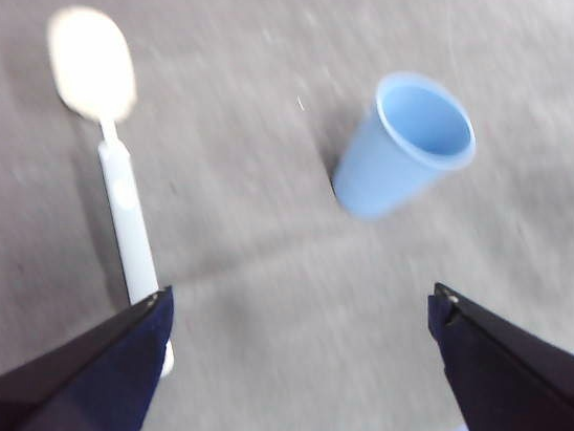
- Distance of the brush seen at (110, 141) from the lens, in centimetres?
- about 35.5cm
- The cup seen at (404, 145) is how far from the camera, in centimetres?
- about 32.1cm
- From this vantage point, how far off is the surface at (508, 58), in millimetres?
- about 642mm
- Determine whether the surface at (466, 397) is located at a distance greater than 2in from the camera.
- yes
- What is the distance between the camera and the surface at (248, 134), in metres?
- about 0.422m
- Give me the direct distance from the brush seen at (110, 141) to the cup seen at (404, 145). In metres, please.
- about 0.213m
